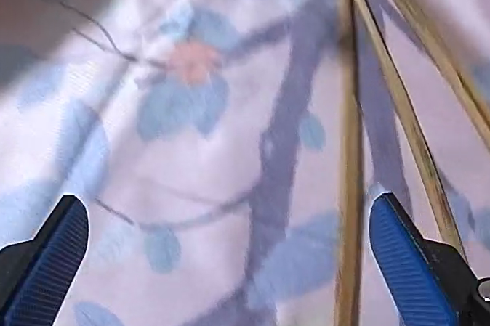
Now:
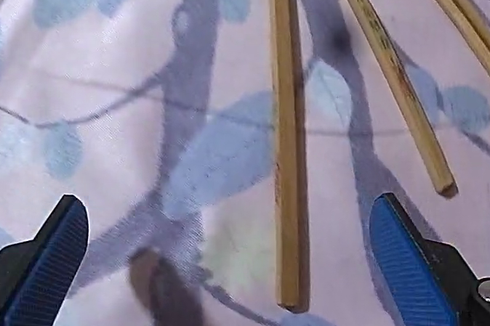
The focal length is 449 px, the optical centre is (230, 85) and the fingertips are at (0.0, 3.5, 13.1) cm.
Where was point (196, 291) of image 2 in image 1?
out of view
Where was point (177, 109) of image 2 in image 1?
[262, 223]
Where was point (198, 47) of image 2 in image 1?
[281, 171]
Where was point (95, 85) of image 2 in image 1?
[193, 198]
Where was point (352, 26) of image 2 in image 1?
[406, 156]
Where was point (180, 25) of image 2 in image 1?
[266, 151]
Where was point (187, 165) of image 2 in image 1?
[268, 269]
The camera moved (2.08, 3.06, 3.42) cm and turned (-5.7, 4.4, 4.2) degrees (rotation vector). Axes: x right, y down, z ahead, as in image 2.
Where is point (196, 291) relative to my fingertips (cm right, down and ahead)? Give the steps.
Match in image 1: out of view, so can't triangulate
Estimated depth ≈ 12.8 cm
Right of the camera ≈ -1.1 cm
Down from the camera ≈ 6.4 cm
From the fingertips = (right, down, depth) - fingertips = (-1.1, 6.4, 12.8) - (0.0, 3.5, 13.1) = (-1.1, 2.9, -0.3) cm
Is that point where the fingertips would close? no
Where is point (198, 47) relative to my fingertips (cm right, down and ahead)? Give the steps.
Match in image 1: (281, 171)
Lens distortion: small
With the camera's turn undone = (281, 171) rotated by (5.7, -4.4, -4.2) degrees = (250, 122)
Parallax in y = 122 - 47 = 75 px
Pixels from centre = 122 - 85 = 37 px
Depth = (focal length · move down - pixels from centre · move ahead) / parallax = (449 · 3.06 - 37 · 3.42) / 75 = (1373.94 - 126.54) / 75 = 1247.4 / 75 = 16.6 cm
Right of the camera = (x - centre x) · depth / focal length = (198 - 230) · 16.6 / 449 = -1.2 cm
Down from the camera = (y - centre y) · depth / focal length = (47 - 85) · 16.6 / 449 = -1.4 cm
From the fingertips = (right, down, depth) - fingertips = (-1.2, -1.4, 16.6) - (0.0, 3.5, 13.1) = (-1.2, -4.9, 3.5) cm
Is that point where the fingertips would close? no
